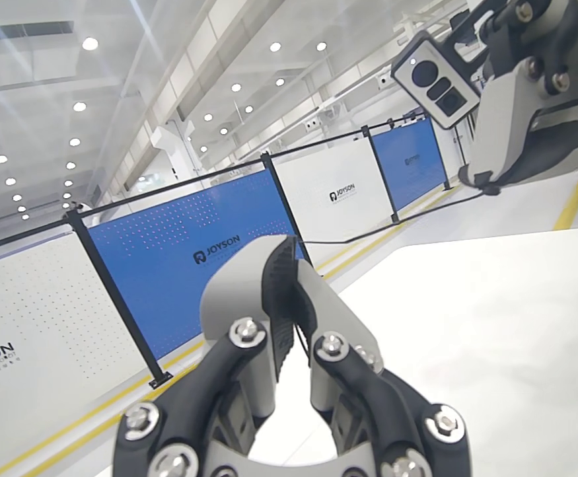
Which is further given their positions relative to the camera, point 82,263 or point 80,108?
point 80,108

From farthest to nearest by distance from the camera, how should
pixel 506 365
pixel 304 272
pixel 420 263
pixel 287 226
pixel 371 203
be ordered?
pixel 371 203, pixel 287 226, pixel 420 263, pixel 506 365, pixel 304 272

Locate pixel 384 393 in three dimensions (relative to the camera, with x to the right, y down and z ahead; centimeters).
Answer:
(2.3, 3.7, 7.2)

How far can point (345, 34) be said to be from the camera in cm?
515.0

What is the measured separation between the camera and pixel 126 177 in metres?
5.935

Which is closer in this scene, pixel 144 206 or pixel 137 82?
pixel 144 206

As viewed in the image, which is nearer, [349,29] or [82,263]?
[82,263]

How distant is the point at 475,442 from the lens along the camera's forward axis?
23.7 cm

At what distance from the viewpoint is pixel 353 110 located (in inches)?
219.81

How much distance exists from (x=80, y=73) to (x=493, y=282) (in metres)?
5.286

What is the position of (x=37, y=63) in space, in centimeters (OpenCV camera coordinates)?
(-303.0, -210.9, 373.6)

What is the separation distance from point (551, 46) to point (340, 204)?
10.023ft

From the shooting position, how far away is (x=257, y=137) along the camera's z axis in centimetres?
595.5

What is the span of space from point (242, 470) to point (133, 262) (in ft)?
7.010

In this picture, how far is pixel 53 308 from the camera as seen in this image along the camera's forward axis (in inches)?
66.47

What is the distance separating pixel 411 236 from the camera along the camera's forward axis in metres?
2.996

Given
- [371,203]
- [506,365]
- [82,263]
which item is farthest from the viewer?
[371,203]

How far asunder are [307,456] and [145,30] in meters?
5.037

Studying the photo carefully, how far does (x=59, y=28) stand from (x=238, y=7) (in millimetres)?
2097

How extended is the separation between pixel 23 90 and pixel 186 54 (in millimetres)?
2194

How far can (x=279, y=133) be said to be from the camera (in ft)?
18.894

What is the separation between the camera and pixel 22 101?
4.027 meters

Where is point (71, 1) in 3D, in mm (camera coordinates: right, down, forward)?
(-2314, -2524, 3317)
